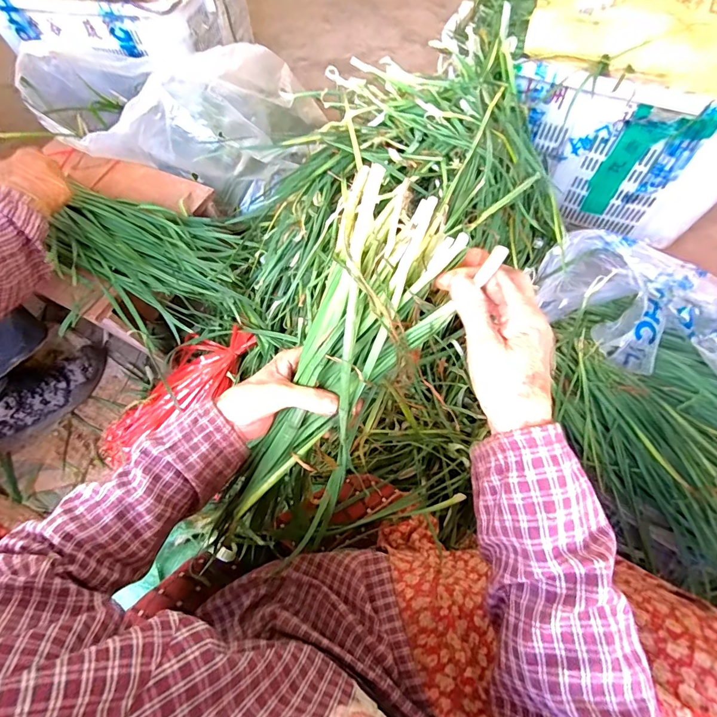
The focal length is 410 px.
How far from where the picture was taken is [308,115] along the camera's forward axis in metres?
0.953

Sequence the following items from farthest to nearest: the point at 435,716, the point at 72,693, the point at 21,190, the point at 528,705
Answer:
the point at 21,190
the point at 435,716
the point at 528,705
the point at 72,693

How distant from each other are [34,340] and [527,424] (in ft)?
3.033

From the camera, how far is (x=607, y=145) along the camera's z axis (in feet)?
2.836

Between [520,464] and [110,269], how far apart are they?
729 mm

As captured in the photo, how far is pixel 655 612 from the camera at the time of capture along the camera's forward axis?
13.24 inches

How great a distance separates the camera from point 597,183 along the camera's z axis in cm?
94.8

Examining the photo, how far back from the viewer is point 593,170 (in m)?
0.925

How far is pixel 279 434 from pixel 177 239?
0.477m

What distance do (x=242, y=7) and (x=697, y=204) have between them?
4.677 feet

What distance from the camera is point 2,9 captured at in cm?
109.4

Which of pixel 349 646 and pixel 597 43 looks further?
pixel 597 43

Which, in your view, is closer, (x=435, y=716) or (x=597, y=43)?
(x=435, y=716)

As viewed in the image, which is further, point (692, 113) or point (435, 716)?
point (692, 113)

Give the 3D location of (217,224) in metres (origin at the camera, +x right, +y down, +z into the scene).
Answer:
(-0.266, -0.253, 0.764)

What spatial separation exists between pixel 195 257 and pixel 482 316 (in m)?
0.568

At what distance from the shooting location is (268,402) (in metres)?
0.371

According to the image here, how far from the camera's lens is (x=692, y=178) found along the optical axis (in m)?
0.859

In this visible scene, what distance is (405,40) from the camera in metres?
1.586

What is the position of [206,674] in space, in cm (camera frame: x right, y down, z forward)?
(-8.6, 17.8, 22.9)

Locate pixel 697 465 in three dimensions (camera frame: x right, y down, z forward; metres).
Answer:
(0.531, 0.168, 0.634)

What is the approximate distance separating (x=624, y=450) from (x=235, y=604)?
0.652 meters

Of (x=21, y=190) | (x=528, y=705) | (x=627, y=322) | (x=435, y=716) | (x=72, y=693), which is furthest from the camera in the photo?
(x=627, y=322)
